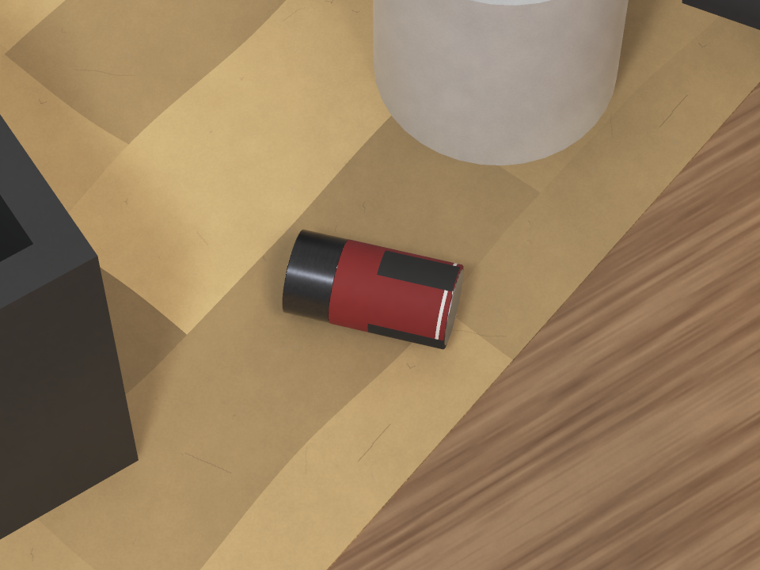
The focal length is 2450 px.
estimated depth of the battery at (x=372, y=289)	72 cm
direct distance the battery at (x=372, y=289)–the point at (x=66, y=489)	11 cm
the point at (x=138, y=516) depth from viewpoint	71 cm
